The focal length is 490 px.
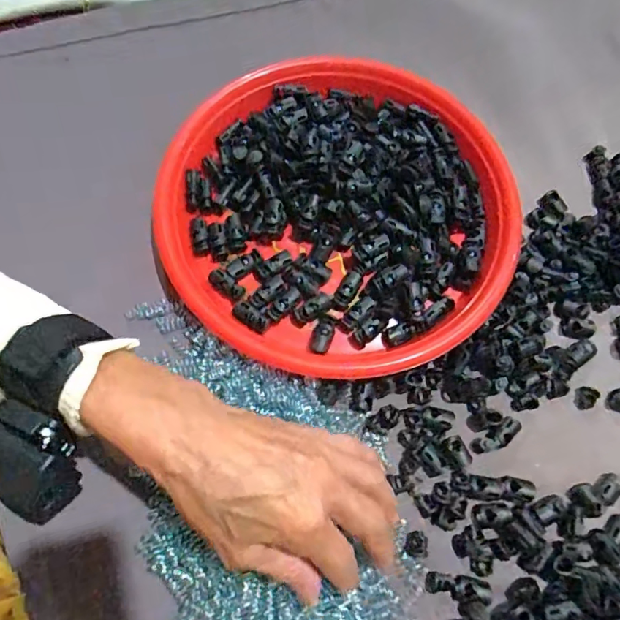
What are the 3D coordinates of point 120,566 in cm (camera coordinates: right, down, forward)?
(-11.2, 15.1, 29.1)

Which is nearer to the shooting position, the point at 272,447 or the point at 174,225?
the point at 272,447

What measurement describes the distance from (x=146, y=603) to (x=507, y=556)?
0.217 meters

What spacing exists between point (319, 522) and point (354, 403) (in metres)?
0.108

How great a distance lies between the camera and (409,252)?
353 millimetres

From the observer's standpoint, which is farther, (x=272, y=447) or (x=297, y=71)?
(x=297, y=71)

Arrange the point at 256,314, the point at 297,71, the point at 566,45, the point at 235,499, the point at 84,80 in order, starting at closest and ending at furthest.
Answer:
the point at 235,499 → the point at 256,314 → the point at 297,71 → the point at 84,80 → the point at 566,45

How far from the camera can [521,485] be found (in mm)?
312

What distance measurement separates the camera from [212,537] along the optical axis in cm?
23.2

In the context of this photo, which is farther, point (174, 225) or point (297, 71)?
point (297, 71)

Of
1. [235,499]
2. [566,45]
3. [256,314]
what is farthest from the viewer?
[566,45]

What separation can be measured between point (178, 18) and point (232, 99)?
0.121 m

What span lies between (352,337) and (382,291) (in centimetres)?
3.9

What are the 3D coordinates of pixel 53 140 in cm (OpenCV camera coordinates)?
(-23.8, -15.7, 45.9)

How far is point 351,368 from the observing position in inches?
12.53

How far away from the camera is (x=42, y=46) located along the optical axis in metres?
0.421

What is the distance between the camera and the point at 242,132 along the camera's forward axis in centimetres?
38.8

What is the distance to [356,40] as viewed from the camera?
0.474 meters

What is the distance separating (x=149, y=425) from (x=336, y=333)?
14.7 cm

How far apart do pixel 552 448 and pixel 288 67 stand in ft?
1.119

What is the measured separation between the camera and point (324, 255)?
0.360 m

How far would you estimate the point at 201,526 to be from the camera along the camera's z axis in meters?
0.233

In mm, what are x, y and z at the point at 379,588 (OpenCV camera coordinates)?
(41, 165, 293)
